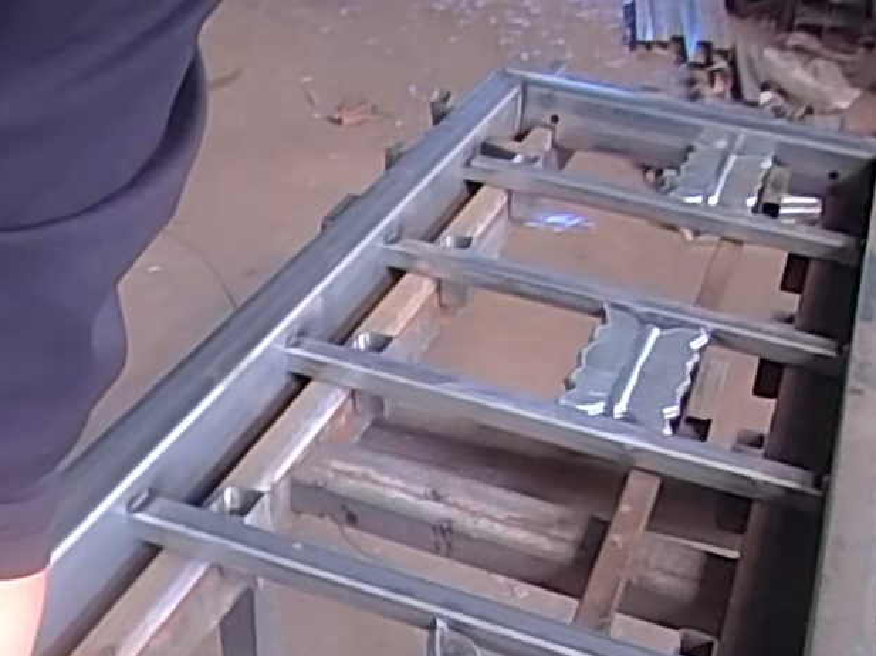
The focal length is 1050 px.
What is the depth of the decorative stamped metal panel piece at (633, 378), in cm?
73.1
